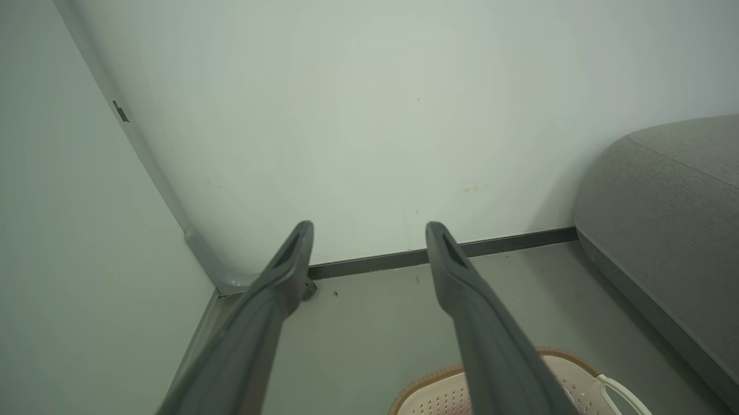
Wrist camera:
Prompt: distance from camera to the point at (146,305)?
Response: About 18.8 in.

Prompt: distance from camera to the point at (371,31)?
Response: About 18.1 in.

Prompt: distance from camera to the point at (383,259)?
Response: About 29.9 in.

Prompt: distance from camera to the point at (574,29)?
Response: About 18.7 in.

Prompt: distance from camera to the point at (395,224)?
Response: About 27.4 in.

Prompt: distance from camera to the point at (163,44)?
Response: About 17.3 in.

